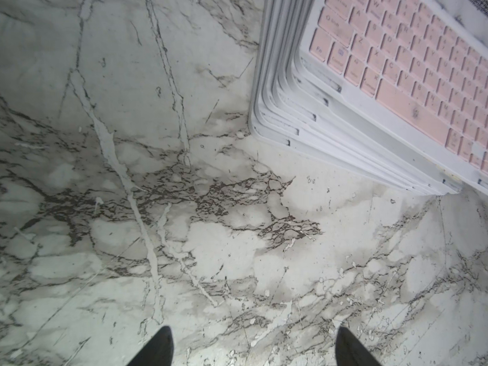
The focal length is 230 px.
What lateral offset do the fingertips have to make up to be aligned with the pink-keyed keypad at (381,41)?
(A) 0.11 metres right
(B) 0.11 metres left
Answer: A
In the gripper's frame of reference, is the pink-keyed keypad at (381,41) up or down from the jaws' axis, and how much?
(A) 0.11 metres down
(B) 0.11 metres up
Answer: B
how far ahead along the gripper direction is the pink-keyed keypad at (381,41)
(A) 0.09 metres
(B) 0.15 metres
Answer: B
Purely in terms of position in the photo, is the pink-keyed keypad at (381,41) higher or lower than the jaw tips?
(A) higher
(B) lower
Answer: A
